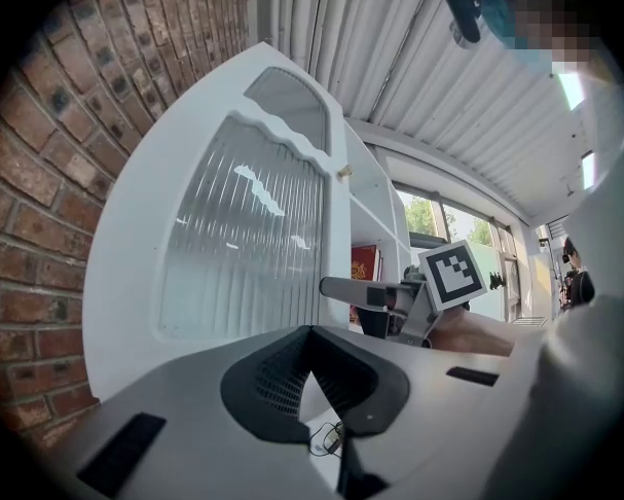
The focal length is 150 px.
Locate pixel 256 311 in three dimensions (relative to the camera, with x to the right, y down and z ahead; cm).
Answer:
(-5.6, 6.2, 14.6)

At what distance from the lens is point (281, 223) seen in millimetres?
183

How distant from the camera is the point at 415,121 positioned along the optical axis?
1117 millimetres

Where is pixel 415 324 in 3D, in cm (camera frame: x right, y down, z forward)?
(10.3, 7.5, 12.9)

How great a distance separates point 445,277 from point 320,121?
36.4 cm

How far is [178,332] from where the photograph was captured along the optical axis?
0.09 m

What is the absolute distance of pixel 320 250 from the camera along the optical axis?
217 mm

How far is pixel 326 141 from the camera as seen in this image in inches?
10.79

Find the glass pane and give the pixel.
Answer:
(244, 243)

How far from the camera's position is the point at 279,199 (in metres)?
0.19

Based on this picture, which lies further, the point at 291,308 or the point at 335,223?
the point at 335,223

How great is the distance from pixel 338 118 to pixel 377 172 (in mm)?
373

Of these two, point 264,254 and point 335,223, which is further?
point 335,223

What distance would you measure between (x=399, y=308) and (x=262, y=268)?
0.16 meters

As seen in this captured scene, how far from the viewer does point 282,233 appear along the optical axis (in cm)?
18.2

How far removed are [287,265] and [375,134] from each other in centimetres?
163.4

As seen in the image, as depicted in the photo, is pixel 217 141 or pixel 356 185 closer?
pixel 217 141

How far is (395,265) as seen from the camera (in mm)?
556
